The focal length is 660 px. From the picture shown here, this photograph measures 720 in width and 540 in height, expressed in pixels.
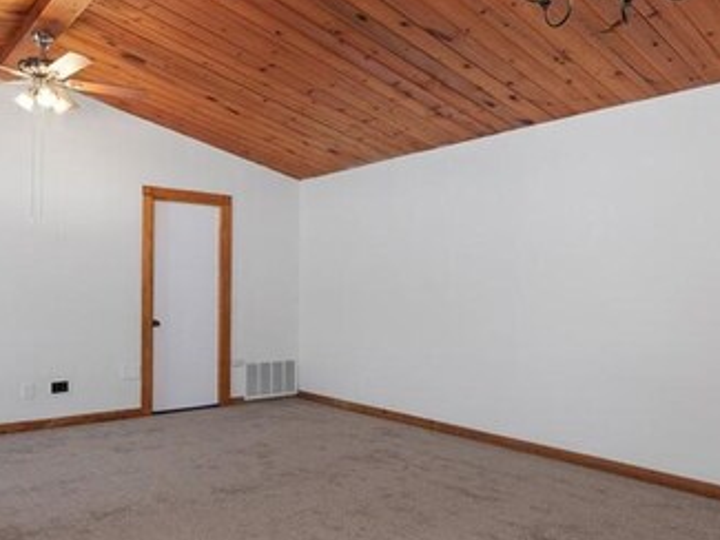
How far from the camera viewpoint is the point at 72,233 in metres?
5.81

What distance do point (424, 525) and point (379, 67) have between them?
2798 millimetres

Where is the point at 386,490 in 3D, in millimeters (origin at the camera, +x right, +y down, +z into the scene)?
(168, 1334, 3931)

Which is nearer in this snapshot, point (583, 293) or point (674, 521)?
point (674, 521)

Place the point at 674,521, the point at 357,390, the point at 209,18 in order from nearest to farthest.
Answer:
the point at 674,521 → the point at 209,18 → the point at 357,390

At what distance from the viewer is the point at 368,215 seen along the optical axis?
21.0 ft

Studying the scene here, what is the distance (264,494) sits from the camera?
3.84 meters

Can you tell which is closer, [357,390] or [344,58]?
[344,58]

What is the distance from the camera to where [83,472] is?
431cm

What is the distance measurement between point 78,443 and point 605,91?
14.9 ft

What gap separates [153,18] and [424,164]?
2561mm

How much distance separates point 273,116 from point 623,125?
2755 millimetres

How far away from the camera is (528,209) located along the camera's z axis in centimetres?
494

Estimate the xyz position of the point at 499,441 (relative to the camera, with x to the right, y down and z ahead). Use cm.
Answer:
(110, 135, 506)

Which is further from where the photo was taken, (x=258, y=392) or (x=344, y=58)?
(x=258, y=392)

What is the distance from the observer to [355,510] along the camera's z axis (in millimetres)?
3578

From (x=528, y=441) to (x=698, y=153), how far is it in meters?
2.34

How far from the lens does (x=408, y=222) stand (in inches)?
235

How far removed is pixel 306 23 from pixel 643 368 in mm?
2987

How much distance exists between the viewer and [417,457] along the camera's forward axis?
4.72m

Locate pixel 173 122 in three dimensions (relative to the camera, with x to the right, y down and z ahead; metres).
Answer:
(-1.69, -1.34, 6.16)

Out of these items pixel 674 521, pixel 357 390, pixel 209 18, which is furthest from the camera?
pixel 357 390

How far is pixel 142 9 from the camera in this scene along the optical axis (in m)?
4.08
